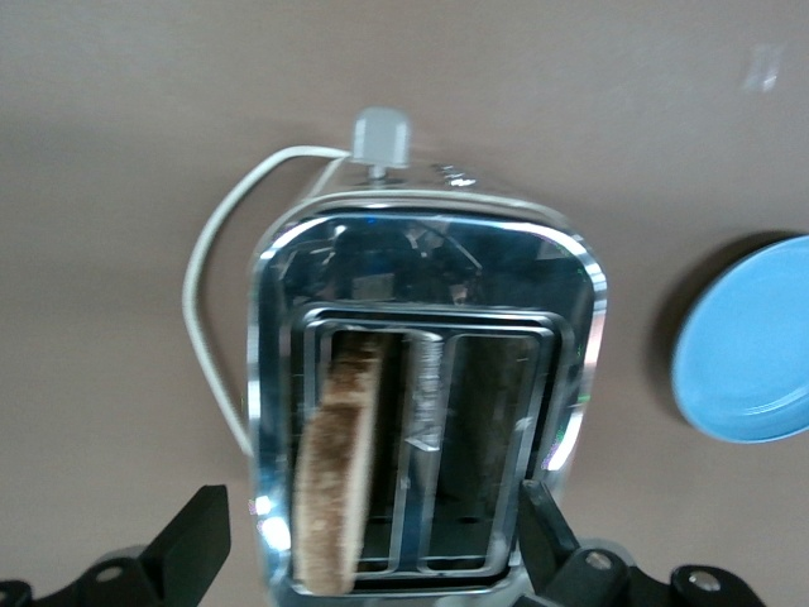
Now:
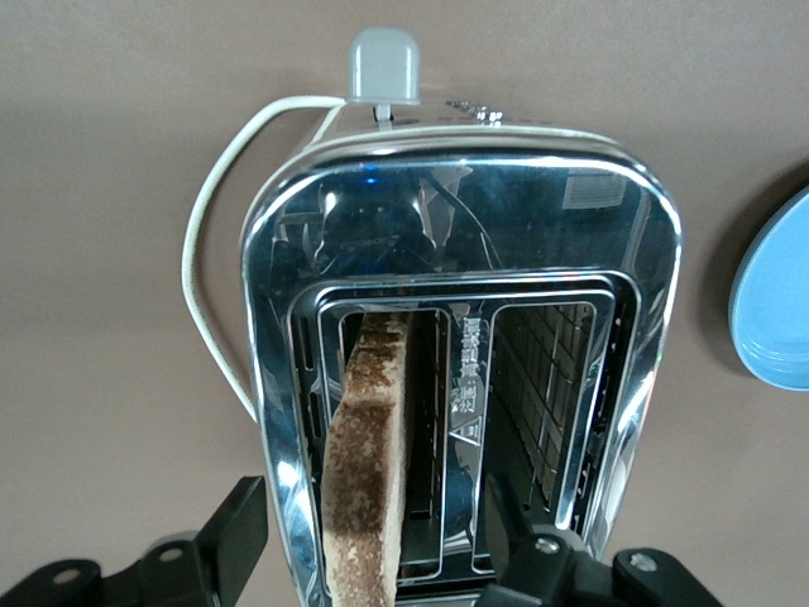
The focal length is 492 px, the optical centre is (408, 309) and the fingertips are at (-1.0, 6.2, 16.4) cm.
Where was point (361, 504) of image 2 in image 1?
[330, 483]
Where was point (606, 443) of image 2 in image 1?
[540, 461]
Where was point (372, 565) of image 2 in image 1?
[335, 537]
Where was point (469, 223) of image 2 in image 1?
[438, 265]
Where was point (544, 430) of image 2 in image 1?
[491, 447]
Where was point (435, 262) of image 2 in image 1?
[408, 294]
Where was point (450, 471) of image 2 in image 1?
[411, 477]
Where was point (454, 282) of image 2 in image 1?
[422, 312]
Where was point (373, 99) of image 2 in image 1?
[370, 161]
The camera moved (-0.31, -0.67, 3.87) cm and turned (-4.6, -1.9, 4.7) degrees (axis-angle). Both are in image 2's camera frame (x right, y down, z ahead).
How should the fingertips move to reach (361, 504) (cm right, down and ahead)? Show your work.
Same point in image 1: (330, 483)
Lens distortion: small
Without the rotation = (330, 483) rotated by (4.6, 1.9, -4.7) degrees = (361, 444)
Shift in y = 444 - 504 = -60 px
Pixels from centre = 444 - 309 = 135 px
Depth = (focal length * move down - pixels from centre * move ahead) / shift = (492 * (-0.67) - 135 * 3.87) / (-60) = (-329.64 - 522.45) / (-60) = -852.09 / (-60) = 14.2 cm
Right of the camera = (x - centre x) * depth / focal length = (361 - 408) * 14.2 / 492 = -1.4 cm
Down from the camera = (y - centre y) * depth / focal length = (504 - 309) * 14.2 / 492 = 5.6 cm
Offset = (right, down, depth) - fingertips = (-1.4, 5.6, 14.2) - (-1.0, 6.2, 16.4) = (-0.4, -0.6, -2.2) cm
Between the fingers? yes
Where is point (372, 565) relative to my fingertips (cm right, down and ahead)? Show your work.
Same point in image 1: (335, 537)
Lens distortion: small
Without the rotation = (335, 537) rotated by (4.6, 1.9, -4.7) degrees = (370, 494)
Shift in y = 494 - 565 = -71 px
Pixels from centre = 494 - 309 = 185 px
Depth = (focal length * move down - pixels from centre * move ahead) / shift = (492 * (-0.67) - 185 * 3.87) / (-71) = (-329.64 - 715.95) / (-71) = -1045.59 / (-71) = 14.7 cm
Right of the camera = (x - centre x) * depth / focal length = (372 - 408) * 14.7 / 492 = -1.1 cm
Down from the camera = (y - centre y) * depth / focal length = (565 - 309) * 14.7 / 492 = 7.6 cm
Offset = (right, down, depth) - fingertips = (-1.1, 7.6, 14.7) - (-1.0, 6.2, 16.4) = (-0.1, 1.4, -1.7) cm
Between the fingers? maybe
